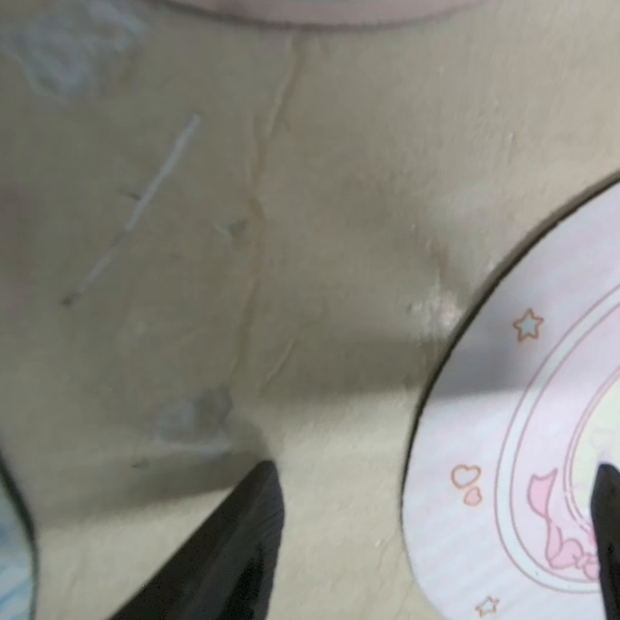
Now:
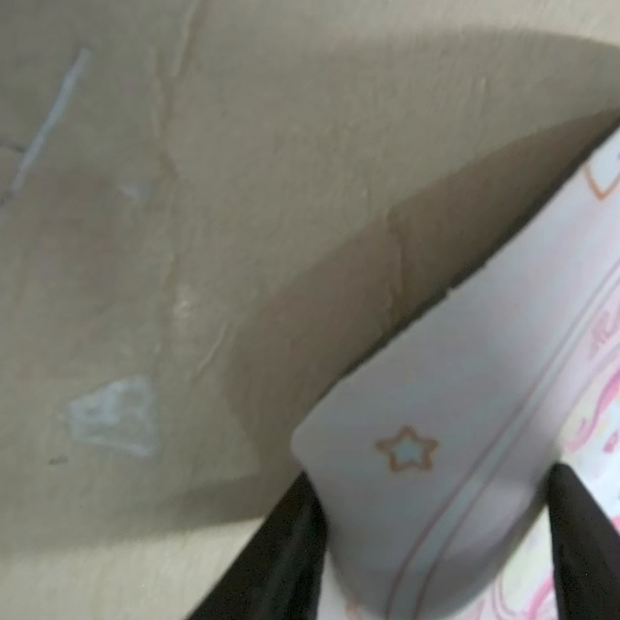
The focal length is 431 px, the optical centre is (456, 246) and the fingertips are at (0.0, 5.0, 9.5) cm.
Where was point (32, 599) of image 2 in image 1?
[105, 593]
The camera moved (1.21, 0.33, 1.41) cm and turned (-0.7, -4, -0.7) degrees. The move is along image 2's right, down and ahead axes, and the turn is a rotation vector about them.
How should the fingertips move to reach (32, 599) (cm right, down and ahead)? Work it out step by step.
Match in image 1: (105, 593)
Lens distortion: small
With the camera's turn undone = (105, 593) rotated by (0.7, 4, 0.7) degrees = (152, 563)
Parallax in x = 152 - 32 = 120 px
Pixels from centre = 152 - 456 = -304 px
Depth = (focal length * move right - pixels from centre * move ahead) / parallax = (431 * 1.21 - (-304) * 1.41) / 120 = (521.51 - (-428.64)) / 120 = 950.15 / 120 = 7.9 cm
Right of the camera ≈ -7.8 cm
Down from the camera ≈ 6.1 cm
Offset = (right, down, depth) - fingertips = (-7.8, 6.1, 7.9) - (0.0, 5.0, 9.5) = (-7.8, 1.1, -1.6) cm
Is that point where the fingertips would close? no
